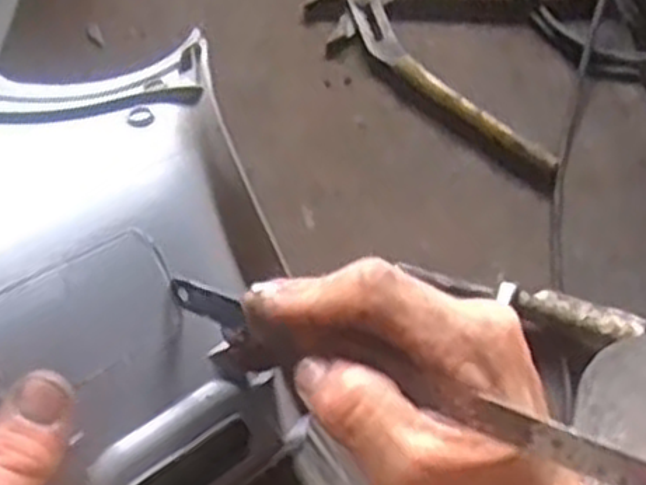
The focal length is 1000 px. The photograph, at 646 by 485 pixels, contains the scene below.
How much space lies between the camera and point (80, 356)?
0.325 meters

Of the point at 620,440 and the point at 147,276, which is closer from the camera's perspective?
the point at 147,276

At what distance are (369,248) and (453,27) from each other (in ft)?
0.673

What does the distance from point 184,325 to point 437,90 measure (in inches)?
18.83

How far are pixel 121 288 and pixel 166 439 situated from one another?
55 millimetres

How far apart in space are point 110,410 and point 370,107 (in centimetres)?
49.9

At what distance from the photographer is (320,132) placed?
31.02 inches

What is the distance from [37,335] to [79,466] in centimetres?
4.6

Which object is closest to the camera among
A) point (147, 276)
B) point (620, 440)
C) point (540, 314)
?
point (147, 276)

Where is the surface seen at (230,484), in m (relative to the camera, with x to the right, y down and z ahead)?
(-0.033, 0.087, 0.354)

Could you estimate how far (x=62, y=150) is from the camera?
0.360 meters

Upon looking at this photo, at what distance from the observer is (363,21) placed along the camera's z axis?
2.676 ft

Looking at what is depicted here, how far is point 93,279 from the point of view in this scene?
0.332 meters

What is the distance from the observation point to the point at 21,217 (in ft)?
1.095

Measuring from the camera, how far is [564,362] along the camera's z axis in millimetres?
703

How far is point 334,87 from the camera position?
80.2 centimetres

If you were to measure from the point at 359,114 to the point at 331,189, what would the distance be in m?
0.068

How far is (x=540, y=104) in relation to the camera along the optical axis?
0.802m

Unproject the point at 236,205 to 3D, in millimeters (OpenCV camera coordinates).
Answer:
(-32, -13, 373)

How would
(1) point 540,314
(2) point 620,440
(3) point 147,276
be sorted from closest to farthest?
(3) point 147,276 < (2) point 620,440 < (1) point 540,314

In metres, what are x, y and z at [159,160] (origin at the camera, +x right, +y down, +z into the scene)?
(-0.058, -0.028, 0.361)
